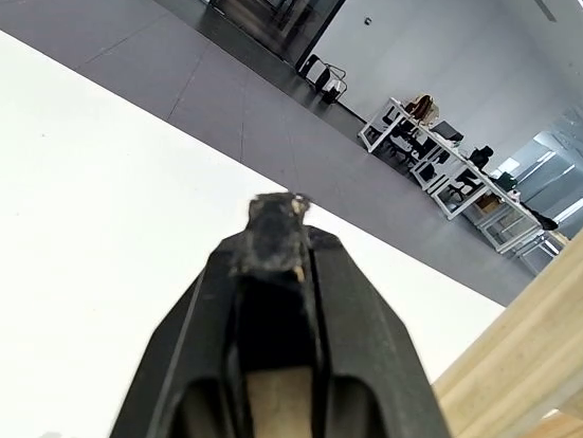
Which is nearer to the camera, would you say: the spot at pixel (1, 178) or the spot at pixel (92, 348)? Looks like the spot at pixel (92, 348).
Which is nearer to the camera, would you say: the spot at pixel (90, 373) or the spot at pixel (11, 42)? Looks like the spot at pixel (90, 373).
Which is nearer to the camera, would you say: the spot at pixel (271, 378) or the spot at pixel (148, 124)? Looks like the spot at pixel (271, 378).
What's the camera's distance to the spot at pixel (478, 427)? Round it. The camera is 14 cm from the spot at pixel (478, 427).
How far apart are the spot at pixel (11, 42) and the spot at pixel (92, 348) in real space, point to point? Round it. About 32 cm apart.
